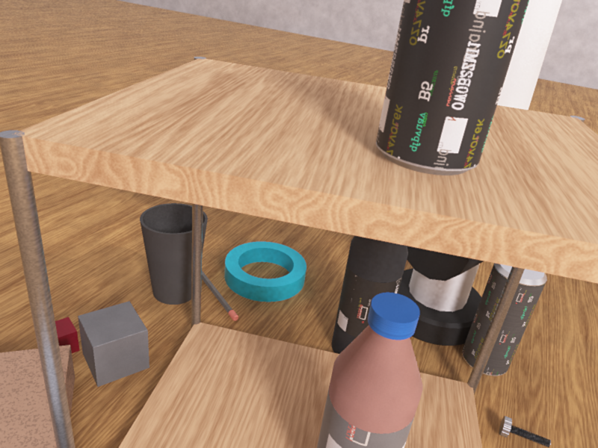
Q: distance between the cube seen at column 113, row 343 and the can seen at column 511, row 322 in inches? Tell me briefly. Estimated: 15.9 in.
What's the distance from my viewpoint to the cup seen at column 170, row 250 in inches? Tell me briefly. Roughly 21.8 in from the viewpoint.
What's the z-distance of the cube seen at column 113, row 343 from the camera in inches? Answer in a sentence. The cube seen at column 113, row 343 sits about 18.4 in away.
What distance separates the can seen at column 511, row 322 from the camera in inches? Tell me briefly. Somewhere near 20.2 in.
